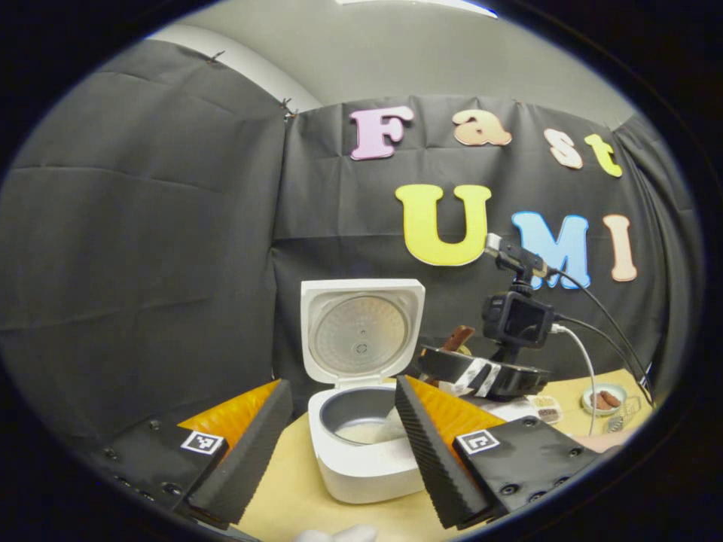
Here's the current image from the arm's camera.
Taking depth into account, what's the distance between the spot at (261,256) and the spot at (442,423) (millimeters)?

Around 971 millimeters, point to point.

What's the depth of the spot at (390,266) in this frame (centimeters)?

The camera is 89.5 centimeters from the spot at (390,266).

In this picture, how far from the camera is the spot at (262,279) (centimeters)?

Approximately 92.9 centimeters.

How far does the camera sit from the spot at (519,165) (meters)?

0.746 meters or so.

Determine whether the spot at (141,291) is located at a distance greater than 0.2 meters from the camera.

Yes.

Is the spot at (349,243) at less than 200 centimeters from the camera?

Yes.

